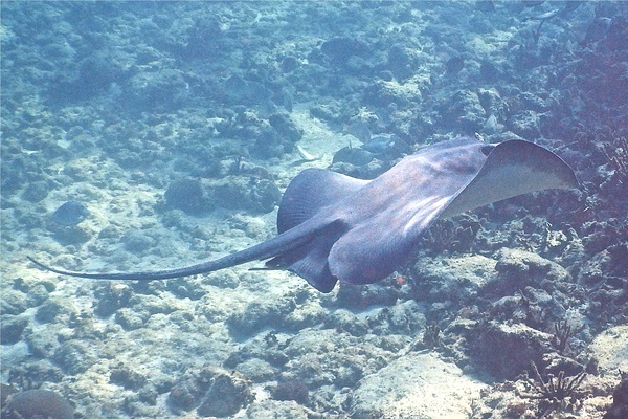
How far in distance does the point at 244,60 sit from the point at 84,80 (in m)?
5.81

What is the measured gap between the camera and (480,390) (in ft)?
13.6

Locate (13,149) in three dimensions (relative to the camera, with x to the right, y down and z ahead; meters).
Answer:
(-8.49, -1.70, 12.90)

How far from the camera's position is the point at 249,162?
12.5m

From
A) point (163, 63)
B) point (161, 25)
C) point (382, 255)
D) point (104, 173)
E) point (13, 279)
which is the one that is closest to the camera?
point (382, 255)

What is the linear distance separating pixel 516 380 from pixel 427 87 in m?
12.6

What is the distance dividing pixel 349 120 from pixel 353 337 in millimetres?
9069

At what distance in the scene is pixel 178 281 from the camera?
8641 millimetres

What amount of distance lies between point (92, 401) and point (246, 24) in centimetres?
1896

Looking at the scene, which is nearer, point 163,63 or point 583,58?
point 583,58

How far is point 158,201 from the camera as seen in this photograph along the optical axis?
11.2 m

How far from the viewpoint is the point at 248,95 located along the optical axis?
598 inches

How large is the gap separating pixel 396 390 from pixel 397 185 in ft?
6.76

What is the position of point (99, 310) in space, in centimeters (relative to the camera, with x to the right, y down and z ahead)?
(-377, 178, 805)

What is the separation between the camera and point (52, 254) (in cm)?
965

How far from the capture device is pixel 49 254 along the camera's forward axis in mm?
9633

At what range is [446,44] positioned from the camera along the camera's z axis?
18562 mm

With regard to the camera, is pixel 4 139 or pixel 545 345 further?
pixel 4 139

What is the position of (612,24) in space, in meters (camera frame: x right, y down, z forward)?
(9.41, -5.82, 14.39)

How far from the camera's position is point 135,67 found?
17.3 m

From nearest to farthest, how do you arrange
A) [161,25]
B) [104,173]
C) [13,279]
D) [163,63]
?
[13,279], [104,173], [163,63], [161,25]

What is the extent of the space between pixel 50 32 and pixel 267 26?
31.4 feet

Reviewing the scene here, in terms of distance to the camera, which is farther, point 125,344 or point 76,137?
point 76,137
